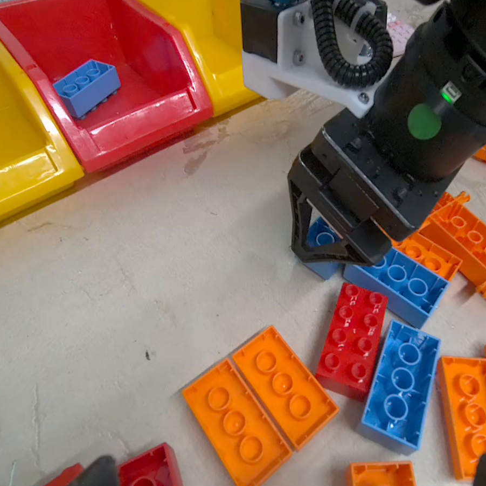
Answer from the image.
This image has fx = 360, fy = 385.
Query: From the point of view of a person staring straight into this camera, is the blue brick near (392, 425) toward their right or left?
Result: left
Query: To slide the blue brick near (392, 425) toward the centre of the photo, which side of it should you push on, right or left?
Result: right
